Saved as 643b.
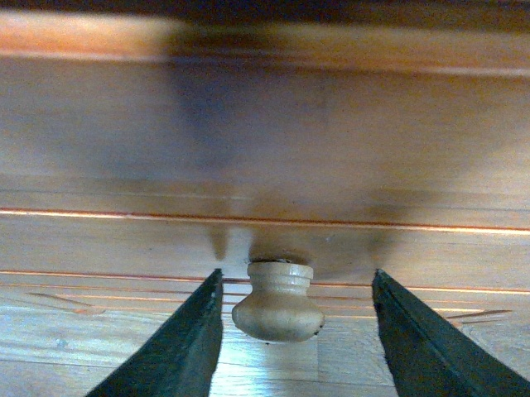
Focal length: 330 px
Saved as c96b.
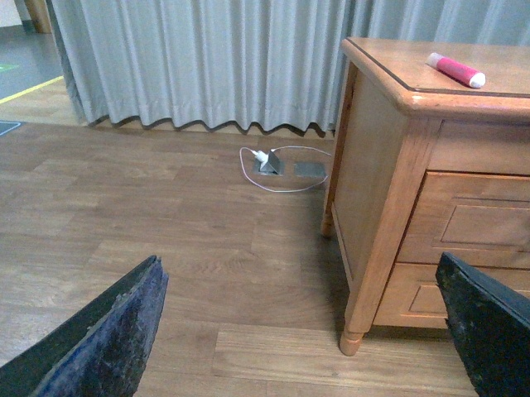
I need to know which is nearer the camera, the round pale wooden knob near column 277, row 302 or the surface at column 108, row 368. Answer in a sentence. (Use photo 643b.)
The round pale wooden knob near column 277, row 302 is nearer.
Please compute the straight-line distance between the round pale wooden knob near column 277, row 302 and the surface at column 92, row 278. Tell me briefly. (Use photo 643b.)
Close to 0.087 meters.
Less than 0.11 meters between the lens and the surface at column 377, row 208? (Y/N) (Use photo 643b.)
Y.
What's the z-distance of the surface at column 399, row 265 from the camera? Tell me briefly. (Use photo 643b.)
Roughly 0.096 meters.
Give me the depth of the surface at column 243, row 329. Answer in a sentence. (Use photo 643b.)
I'd estimate 0.088 meters.
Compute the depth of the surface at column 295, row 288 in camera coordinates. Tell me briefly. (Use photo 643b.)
Looks like 0.090 meters.
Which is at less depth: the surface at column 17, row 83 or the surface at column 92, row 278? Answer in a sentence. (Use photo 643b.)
The surface at column 17, row 83 is closer to the camera.
